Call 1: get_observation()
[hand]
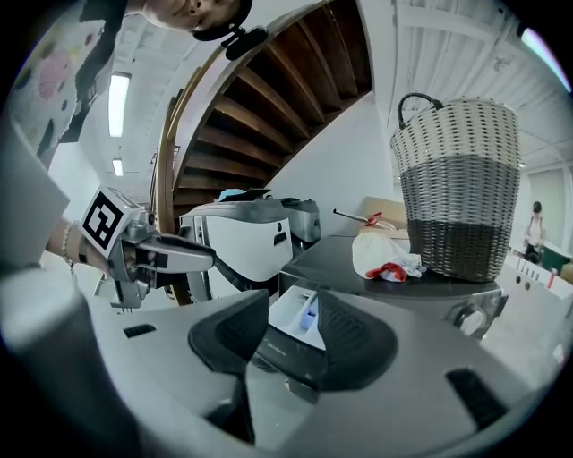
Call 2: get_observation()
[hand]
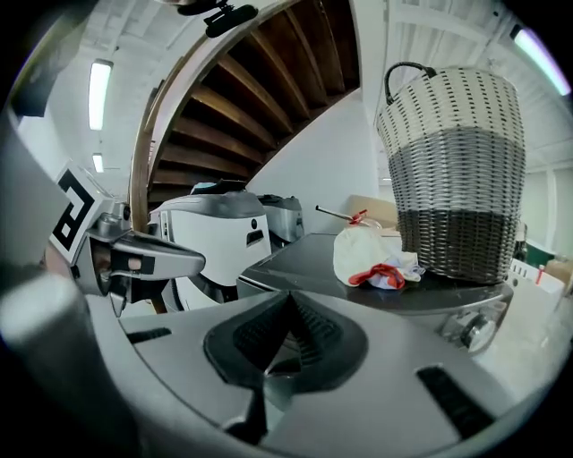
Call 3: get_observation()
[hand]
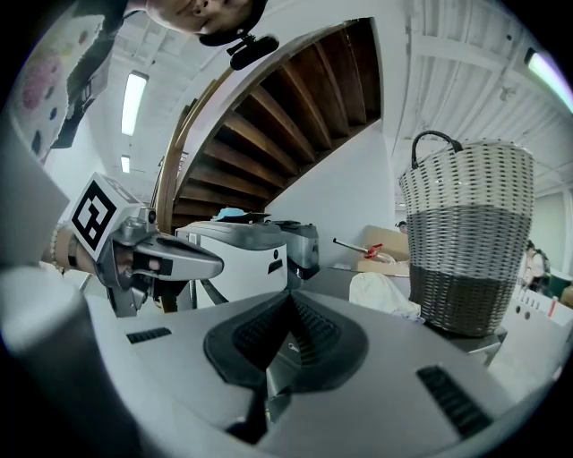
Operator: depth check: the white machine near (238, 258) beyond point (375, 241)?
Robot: nope
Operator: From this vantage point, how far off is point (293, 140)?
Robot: about 124.2cm
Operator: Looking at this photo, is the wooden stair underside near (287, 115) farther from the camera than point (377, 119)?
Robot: nope
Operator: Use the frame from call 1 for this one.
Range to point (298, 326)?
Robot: about 23.3cm
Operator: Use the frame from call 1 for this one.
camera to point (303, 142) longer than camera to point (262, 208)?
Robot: yep
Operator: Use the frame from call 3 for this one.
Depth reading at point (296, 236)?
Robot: about 123.0cm
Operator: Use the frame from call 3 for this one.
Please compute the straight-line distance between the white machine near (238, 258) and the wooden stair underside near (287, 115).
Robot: about 126.9cm
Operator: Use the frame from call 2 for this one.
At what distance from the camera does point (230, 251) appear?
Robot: about 52.7cm
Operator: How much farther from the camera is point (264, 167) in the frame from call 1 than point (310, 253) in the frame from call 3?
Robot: 56.8cm
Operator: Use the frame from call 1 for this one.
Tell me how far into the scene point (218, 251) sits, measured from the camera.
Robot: about 58.9cm
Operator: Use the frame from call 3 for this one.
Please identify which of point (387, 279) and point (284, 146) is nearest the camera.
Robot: point (387, 279)
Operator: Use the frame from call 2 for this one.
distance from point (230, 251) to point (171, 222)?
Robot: about 30.0cm
